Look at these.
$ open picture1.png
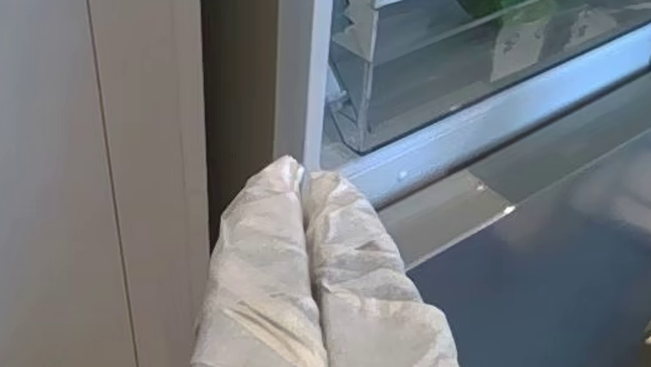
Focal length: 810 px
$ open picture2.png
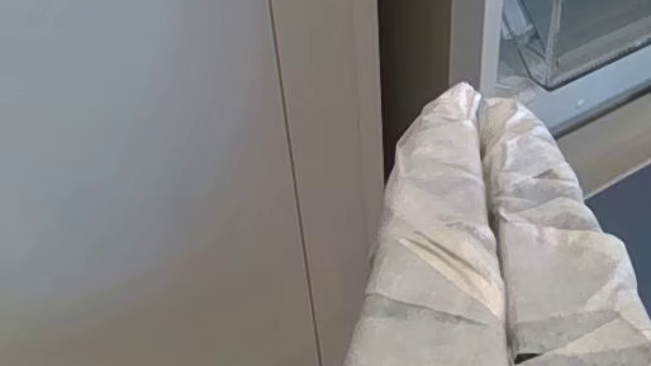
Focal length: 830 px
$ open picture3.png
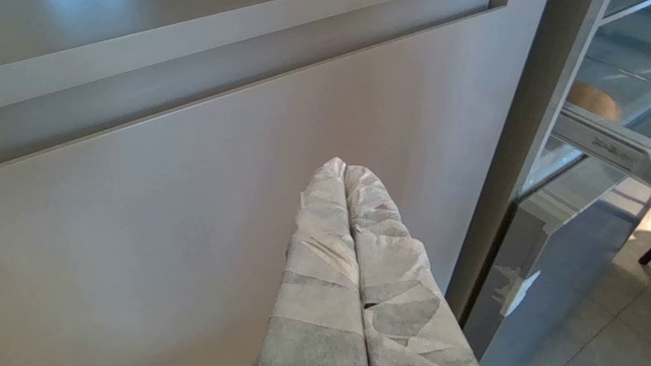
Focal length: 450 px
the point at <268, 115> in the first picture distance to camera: 0.534m
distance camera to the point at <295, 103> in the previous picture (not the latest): 0.509m
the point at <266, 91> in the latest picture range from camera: 0.297m
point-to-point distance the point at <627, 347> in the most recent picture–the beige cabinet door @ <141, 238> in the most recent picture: 1.536m
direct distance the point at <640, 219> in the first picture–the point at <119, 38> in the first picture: 0.635m
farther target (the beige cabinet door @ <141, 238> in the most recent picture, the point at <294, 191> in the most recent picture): the point at <294, 191> in the most recent picture
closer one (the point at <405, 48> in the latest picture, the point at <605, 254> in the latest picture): the point at <405, 48> in the latest picture
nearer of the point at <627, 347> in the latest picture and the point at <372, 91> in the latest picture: the point at <372, 91> in the latest picture
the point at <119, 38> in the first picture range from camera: 0.443m
